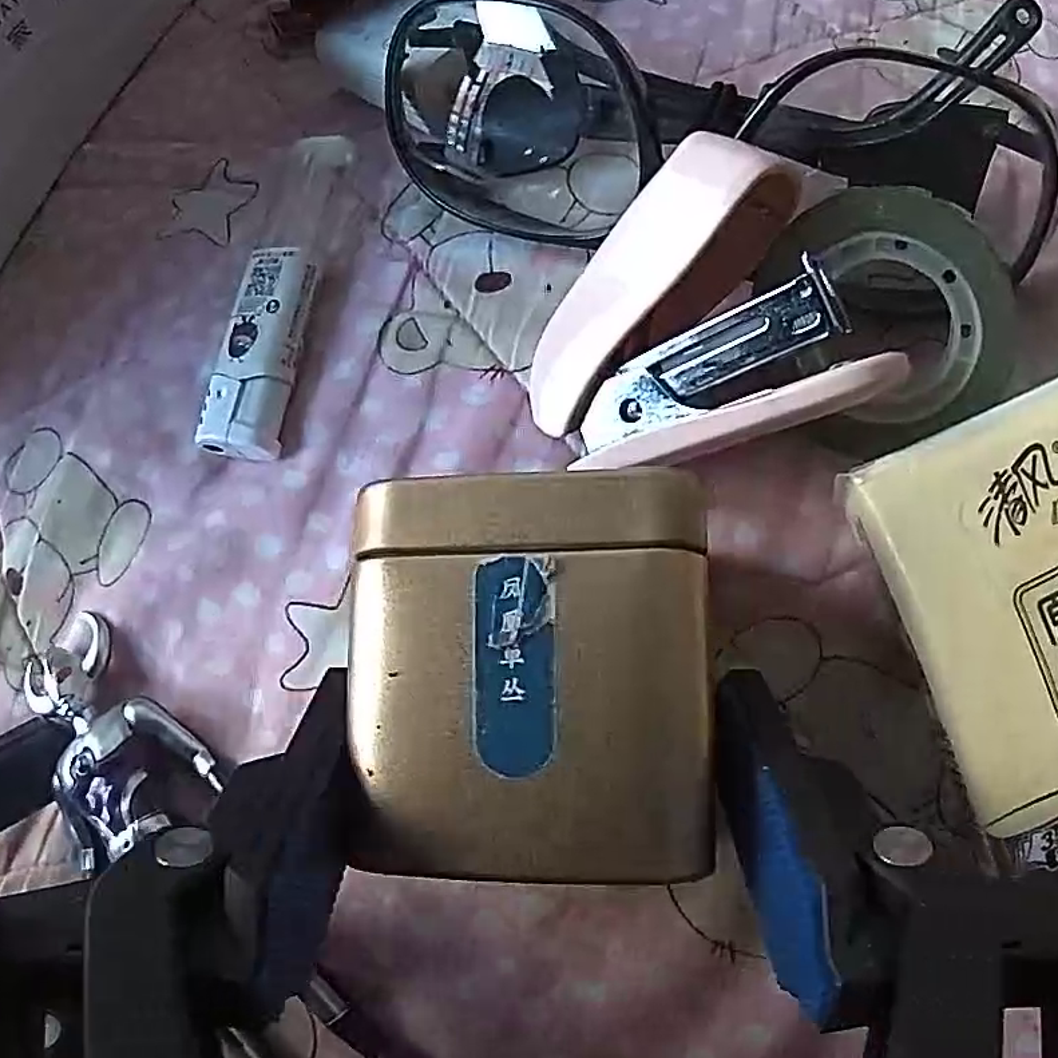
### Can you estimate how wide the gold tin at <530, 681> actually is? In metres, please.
0.045 metres

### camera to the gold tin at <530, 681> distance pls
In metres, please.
0.095 metres

